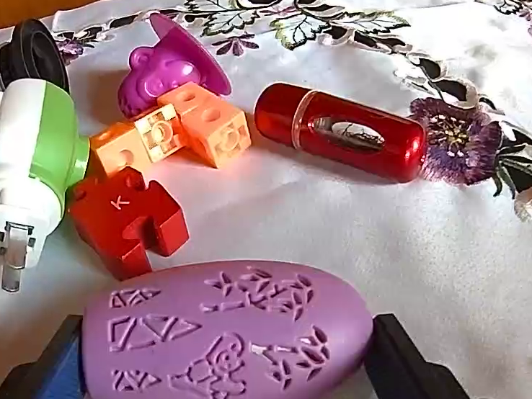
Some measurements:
true width of the red cylinder - 2.4 centimetres
true width of the red puzzle-shaped block - 3.3 centimetres
the red cylinder observed depth - 16.0 centimetres
depth at the magenta toy located at (x=176, y=60) - 19.8 centimetres
